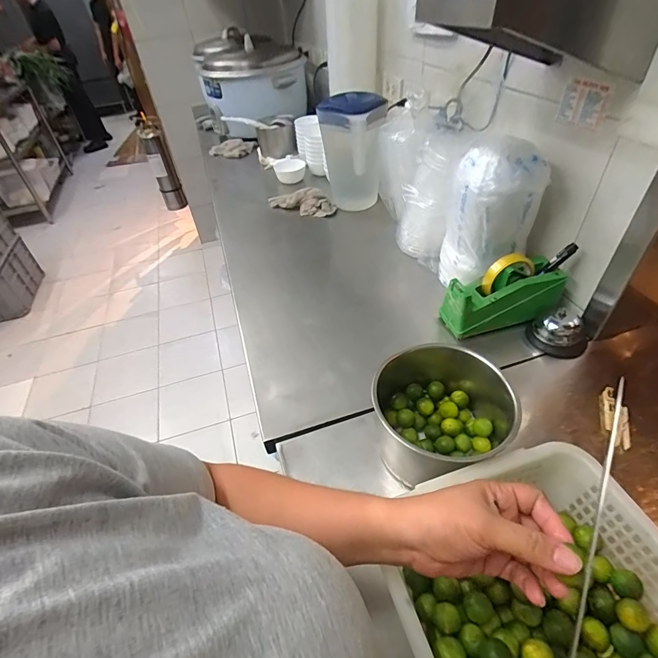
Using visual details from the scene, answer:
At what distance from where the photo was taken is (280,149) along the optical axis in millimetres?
1568

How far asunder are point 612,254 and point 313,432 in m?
0.563

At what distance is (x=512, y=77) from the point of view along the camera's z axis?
738mm

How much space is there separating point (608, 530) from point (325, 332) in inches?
20.03

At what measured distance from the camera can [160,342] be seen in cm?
213.1

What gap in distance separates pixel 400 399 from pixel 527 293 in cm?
31.8

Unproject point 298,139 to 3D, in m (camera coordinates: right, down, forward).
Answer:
(-0.113, -0.713, 1.421)

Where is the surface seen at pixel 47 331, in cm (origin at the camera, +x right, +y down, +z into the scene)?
(-178.3, 1.5, 239.2)

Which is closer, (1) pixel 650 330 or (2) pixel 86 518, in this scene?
(2) pixel 86 518

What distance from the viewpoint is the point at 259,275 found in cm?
103.2

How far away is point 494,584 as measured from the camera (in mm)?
380

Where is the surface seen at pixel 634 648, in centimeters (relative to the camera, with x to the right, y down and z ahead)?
(28.1, 29.3, 34.7)

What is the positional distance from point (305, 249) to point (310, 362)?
443 millimetres

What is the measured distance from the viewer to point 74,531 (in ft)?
0.552

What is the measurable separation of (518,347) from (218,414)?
4.615 feet

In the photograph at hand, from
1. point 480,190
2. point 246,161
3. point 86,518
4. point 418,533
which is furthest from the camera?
point 246,161

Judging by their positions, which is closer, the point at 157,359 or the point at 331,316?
the point at 331,316

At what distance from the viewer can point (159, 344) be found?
2.116 m

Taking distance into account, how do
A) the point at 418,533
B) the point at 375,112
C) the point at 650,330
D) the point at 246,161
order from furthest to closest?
the point at 246,161
the point at 375,112
the point at 650,330
the point at 418,533

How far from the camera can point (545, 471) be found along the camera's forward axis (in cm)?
42.5

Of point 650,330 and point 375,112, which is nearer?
point 650,330

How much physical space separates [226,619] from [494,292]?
2.133 ft

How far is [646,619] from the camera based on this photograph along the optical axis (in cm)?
34.8
